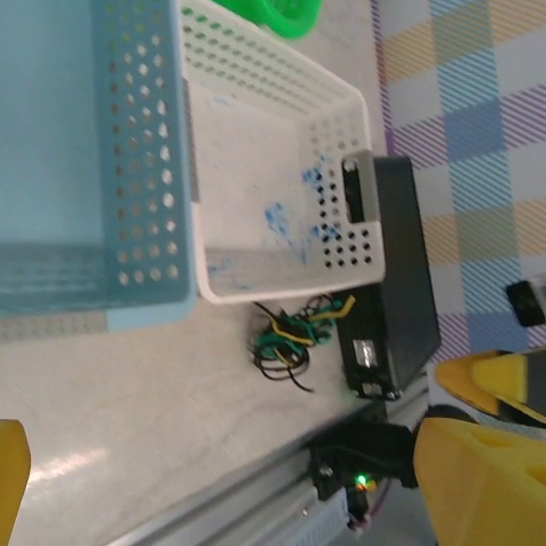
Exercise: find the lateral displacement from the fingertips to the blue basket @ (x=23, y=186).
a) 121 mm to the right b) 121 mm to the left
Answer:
b)
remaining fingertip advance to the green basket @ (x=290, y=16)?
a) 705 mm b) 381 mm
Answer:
b)
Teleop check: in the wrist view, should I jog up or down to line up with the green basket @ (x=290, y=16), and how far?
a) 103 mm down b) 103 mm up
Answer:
b)
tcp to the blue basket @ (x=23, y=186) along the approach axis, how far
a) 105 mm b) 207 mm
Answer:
b)
